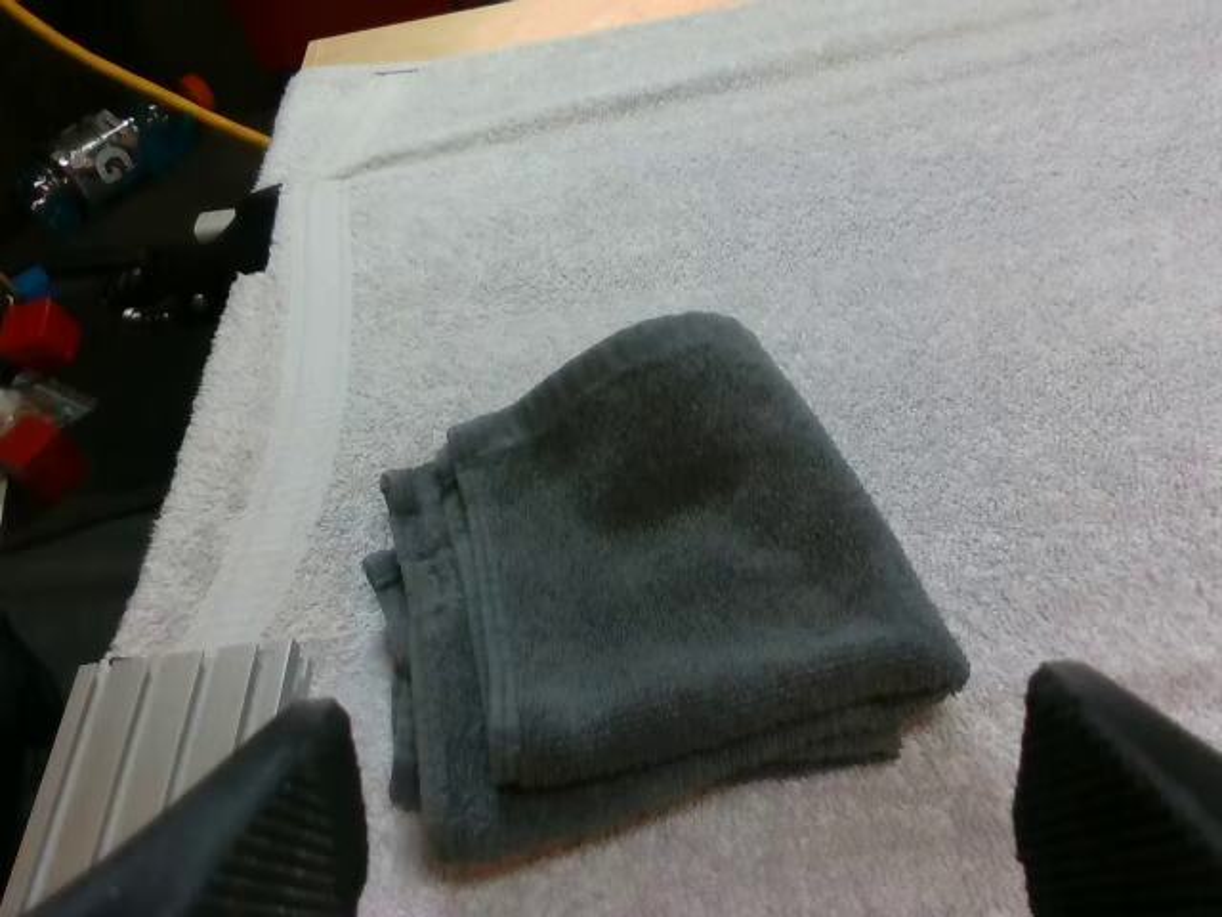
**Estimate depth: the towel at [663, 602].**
0.331 metres

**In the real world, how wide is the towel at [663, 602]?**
0.158 metres

